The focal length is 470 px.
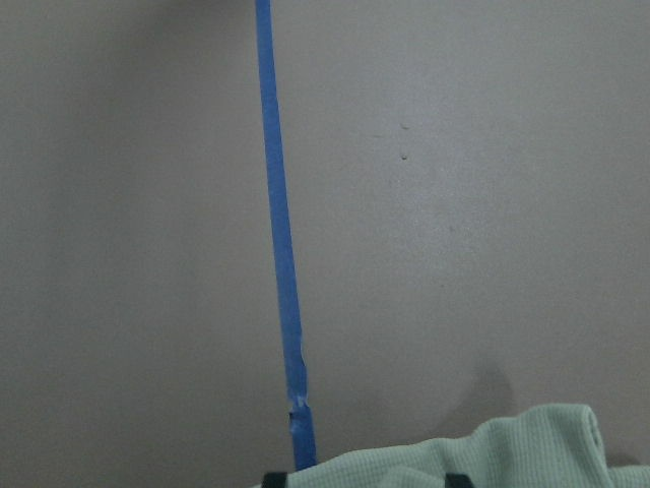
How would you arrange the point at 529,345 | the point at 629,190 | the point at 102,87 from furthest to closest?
the point at 102,87, the point at 629,190, the point at 529,345

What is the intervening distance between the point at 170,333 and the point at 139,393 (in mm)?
30

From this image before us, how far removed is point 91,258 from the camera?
249 mm

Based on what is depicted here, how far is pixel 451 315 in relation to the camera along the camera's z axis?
0.233 m

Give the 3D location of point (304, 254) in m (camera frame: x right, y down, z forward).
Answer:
(-0.012, 0.006, 0.248)

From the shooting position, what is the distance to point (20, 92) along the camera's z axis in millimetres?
296

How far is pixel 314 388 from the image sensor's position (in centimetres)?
22.0

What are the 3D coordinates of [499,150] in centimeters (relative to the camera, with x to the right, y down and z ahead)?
(10.0, -5.3, 27.2)

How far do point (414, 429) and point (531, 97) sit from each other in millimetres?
207

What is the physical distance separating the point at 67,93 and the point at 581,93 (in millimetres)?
320

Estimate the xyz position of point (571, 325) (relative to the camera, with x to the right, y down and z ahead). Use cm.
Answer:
(12.0, 4.1, 23.0)

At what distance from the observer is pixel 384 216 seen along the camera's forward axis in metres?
0.257

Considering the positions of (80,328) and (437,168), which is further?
(437,168)

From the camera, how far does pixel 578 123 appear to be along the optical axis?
0.279 m

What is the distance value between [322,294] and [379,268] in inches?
1.28

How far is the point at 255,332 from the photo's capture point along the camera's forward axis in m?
0.232

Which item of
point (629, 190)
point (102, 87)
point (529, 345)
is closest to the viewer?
point (529, 345)

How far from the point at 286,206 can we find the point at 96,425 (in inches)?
5.53

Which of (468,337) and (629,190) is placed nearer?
(468,337)

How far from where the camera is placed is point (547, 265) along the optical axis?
0.243 meters

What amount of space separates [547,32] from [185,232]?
0.265 meters

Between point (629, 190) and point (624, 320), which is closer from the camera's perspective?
point (624, 320)

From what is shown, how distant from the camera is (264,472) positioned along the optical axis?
0.206 meters
